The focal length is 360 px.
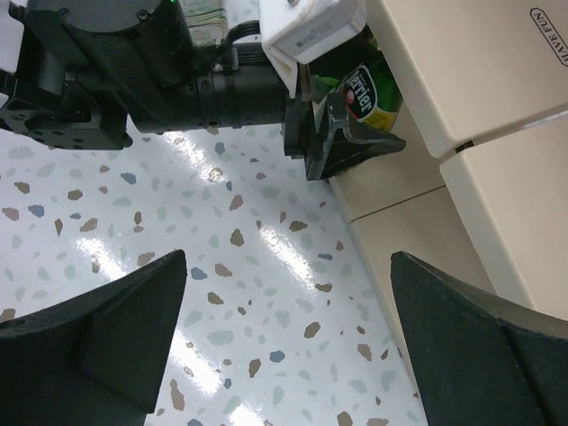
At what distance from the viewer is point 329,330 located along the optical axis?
38.0cm

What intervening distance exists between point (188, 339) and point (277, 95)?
0.876ft

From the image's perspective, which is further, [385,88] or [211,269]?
[211,269]

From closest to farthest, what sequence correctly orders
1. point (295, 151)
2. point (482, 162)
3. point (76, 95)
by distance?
1. point (482, 162)
2. point (76, 95)
3. point (295, 151)

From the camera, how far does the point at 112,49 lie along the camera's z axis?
171mm

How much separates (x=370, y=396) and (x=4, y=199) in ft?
1.476

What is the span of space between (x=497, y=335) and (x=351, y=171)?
0.330 metres

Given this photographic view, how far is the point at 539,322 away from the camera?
0.071 meters

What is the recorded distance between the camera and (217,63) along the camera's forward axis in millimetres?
226

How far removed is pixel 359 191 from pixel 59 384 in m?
0.347

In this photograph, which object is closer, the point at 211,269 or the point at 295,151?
the point at 295,151

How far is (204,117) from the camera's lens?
0.240 m

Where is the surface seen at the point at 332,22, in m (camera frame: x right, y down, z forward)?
(0.023, -0.092, 0.170)

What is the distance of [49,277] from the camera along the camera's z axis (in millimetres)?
375

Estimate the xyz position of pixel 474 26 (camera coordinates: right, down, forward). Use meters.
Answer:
(0.108, -0.105, 0.196)

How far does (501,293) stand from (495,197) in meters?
0.049

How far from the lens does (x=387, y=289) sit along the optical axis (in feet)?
1.197

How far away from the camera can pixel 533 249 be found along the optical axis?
17.0cm

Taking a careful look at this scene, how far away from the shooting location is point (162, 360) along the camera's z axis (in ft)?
0.402

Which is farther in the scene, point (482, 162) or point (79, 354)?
point (482, 162)

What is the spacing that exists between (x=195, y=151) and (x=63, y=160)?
148mm

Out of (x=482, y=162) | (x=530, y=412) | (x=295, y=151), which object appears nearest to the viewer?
(x=530, y=412)

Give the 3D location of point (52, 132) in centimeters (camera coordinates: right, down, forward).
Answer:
(-15.4, -5.3, 23.7)
